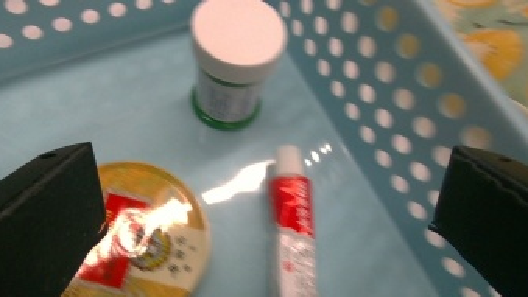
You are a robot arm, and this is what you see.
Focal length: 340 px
Plotting raw top-origin pixel (x, y) centers on a standard y-up chart, which point sits nearer the chart's top, the red label @ 290,188 or the white-capped jar @ 237,27?

The red label.

If a hook dragged the round yellow candy tin @ 139,276 horizontally until it reached the nearer side edge of the picture, would it move right or left?

Left.

If the camera pans left, does the round yellow candy tin @ 139,276 leave the frame earlier or later than whatever is at the centre right now?

Later.

